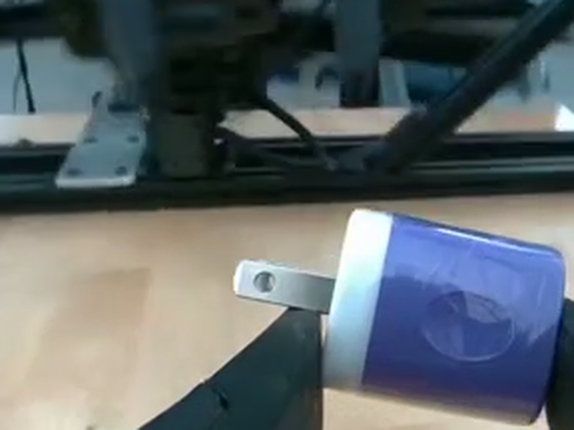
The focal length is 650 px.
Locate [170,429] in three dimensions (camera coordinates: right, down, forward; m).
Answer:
(-0.011, 0.022, 0.067)

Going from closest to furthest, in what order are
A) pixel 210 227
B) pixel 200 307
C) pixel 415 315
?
pixel 415 315 < pixel 200 307 < pixel 210 227

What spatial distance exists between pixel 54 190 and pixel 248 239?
132 mm

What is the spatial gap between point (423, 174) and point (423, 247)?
14.08 inches

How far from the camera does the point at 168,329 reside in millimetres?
343

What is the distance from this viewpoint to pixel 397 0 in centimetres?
20.3

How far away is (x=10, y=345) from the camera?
33.8 centimetres

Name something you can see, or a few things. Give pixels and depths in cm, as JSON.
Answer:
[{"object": "blue-purple plug adapter", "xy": [447, 319], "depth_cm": 9.5}]

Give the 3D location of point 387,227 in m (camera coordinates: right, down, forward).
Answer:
(0.017, 0.002, 0.105)

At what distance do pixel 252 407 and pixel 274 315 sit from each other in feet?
0.92

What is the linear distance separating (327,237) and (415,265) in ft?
1.03

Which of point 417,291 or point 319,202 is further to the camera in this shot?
point 319,202

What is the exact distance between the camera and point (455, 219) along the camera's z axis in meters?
0.43

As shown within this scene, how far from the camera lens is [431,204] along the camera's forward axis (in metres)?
0.45

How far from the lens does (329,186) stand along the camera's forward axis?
0.45 m

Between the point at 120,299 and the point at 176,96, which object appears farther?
the point at 176,96

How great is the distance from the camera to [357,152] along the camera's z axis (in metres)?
0.47

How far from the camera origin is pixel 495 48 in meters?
0.41
